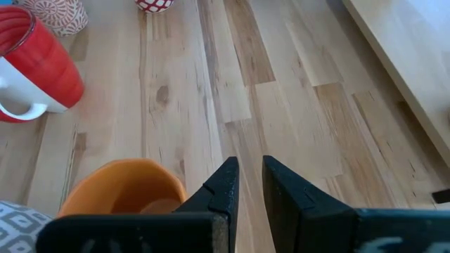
Operator: Camera's-eye view: which sideways move, right or left, would risk hitting the round coffee mug seen at (131, 186)?
Robot: left
Operator: Switching sharp focus from the round coffee mug seen at (131, 186) to the patterned white mug seen at (61, 14), should the focus distance move farther or nearer?
Robot: farther
Operator: If the image were flipped so that up becomes down, which side of the round coffee mug seen at (131, 186) would the patterned white mug seen at (61, 14) be on, left or right?
Robot: left
Operator: Is the horizontal gap from the patterned white mug seen at (61, 14) to the left edge bigger than half the image width?
Robot: no
Operator: If someone wrongly assumed the round coffee mug seen at (131, 186) and the patterned white mug seen at (61, 14) were equally far from the camera, would they overestimate or underestimate how big the patterned white mug seen at (61, 14) is compared with the round coffee mug seen at (131, 186)?
Robot: underestimate
